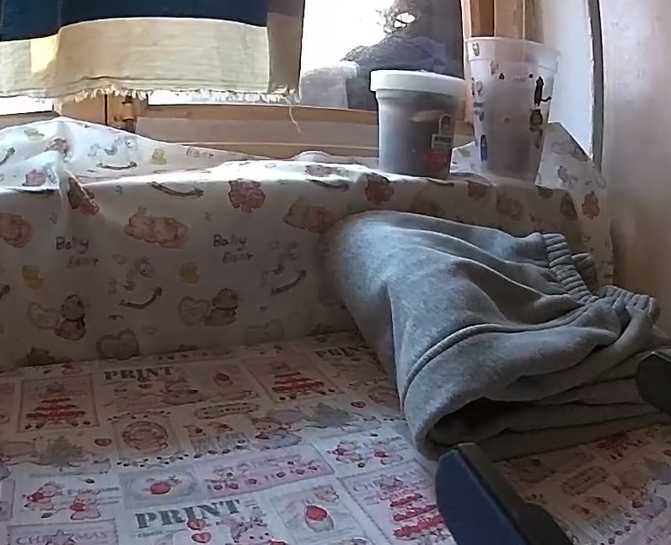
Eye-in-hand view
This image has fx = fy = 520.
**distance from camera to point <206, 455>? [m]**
0.282 m.

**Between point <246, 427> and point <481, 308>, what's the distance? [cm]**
16.6 cm.

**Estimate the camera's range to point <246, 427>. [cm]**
31.7 cm.

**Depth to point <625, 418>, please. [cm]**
33.7 cm.

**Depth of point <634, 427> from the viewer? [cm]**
33.9 cm.

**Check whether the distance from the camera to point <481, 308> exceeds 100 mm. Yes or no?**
Yes.

